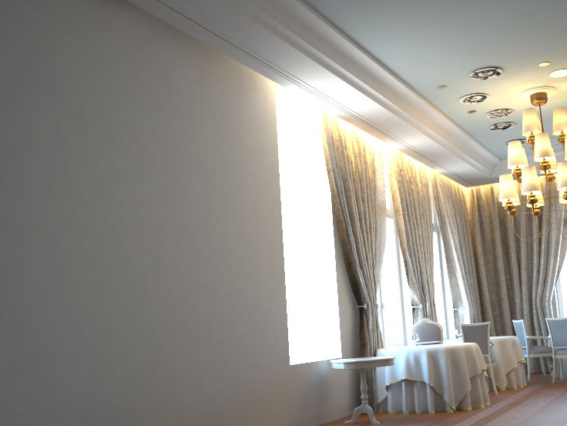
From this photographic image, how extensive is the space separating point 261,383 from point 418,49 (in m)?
4.22

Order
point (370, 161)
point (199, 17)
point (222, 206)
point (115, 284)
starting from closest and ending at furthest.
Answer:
point (115, 284), point (199, 17), point (222, 206), point (370, 161)

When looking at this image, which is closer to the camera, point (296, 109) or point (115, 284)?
point (115, 284)

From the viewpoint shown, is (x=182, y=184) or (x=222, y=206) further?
(x=222, y=206)

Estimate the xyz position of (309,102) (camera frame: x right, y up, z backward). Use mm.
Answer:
(354, 1505, -9310)

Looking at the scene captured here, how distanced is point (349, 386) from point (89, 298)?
15.5 ft

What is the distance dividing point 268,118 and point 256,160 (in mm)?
665

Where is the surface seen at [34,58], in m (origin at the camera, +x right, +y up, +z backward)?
(-1.90, 1.18, -5.35)

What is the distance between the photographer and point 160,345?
6.11 m

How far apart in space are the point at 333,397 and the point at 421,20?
4.76 m

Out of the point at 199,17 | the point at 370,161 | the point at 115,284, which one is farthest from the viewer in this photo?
the point at 370,161

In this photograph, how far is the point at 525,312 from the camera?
13871 mm

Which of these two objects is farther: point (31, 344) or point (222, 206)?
point (222, 206)

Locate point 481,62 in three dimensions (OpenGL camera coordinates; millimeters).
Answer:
(2483, 1884, -8476)

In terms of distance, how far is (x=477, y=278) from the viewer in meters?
14.8

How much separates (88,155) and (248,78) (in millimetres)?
2829

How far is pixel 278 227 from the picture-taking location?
815 centimetres

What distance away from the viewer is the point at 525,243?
557 inches

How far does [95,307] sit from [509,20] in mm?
5179

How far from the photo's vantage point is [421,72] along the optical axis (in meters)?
8.70

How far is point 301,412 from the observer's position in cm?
803

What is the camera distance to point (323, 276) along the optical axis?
9404 mm

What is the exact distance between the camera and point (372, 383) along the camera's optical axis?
30.3ft
